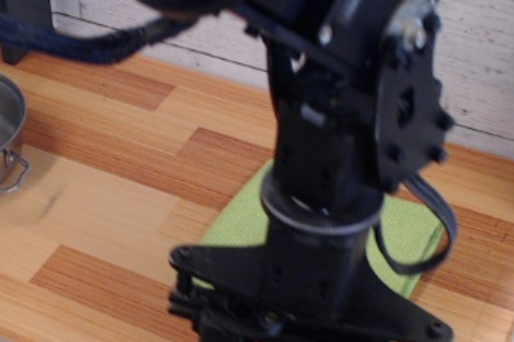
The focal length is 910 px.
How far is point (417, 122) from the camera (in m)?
0.268
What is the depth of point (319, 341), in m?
0.332
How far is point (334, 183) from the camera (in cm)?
27.6
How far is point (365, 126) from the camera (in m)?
0.265
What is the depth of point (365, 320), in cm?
31.6
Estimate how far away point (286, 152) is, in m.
0.286
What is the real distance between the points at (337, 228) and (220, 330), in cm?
7.2
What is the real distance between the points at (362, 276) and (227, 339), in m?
0.054
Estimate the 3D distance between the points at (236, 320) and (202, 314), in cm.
1.5
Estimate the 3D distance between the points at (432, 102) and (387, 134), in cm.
2.1
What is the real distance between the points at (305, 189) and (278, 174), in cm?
1.1
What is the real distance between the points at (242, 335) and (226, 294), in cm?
1.6
